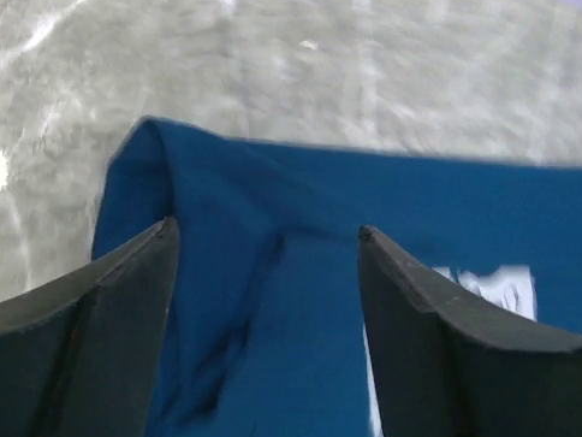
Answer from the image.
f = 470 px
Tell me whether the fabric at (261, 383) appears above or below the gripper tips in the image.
Below.
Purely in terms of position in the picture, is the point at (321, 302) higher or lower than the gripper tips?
Lower.
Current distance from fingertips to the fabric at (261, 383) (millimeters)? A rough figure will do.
161 mm.
